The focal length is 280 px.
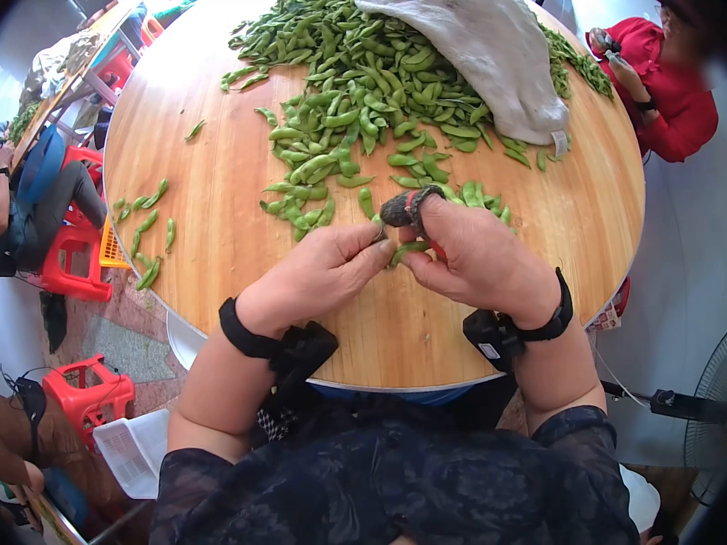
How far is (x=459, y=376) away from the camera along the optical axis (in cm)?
27.8

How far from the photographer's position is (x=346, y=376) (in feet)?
0.91

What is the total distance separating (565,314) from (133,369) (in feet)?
5.30

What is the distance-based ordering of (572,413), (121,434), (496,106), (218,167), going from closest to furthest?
1. (572,413)
2. (496,106)
3. (218,167)
4. (121,434)

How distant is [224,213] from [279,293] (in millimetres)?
164

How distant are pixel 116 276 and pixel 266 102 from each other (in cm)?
139.5

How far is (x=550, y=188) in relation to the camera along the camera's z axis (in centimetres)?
30.9

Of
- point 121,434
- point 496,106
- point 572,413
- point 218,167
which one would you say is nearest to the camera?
point 572,413

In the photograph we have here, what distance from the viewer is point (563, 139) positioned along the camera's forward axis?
0.952 feet

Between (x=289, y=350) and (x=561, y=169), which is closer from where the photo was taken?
(x=289, y=350)

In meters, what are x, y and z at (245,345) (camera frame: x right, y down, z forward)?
(-0.097, 0.060, 0.210)

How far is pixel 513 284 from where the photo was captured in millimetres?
180

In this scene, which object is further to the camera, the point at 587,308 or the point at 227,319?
the point at 587,308

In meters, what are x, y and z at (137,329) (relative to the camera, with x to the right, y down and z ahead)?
(-1.108, 0.280, 1.017)

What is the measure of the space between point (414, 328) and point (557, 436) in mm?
203

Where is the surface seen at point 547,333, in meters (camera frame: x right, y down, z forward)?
(0.158, 0.051, 0.197)

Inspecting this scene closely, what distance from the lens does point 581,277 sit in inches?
11.65

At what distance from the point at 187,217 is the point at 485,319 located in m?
0.35

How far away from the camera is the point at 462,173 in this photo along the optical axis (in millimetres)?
306

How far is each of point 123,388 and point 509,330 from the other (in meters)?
1.54

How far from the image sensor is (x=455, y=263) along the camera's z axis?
7.19 inches

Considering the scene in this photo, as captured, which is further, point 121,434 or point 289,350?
point 121,434

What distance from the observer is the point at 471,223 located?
177 mm
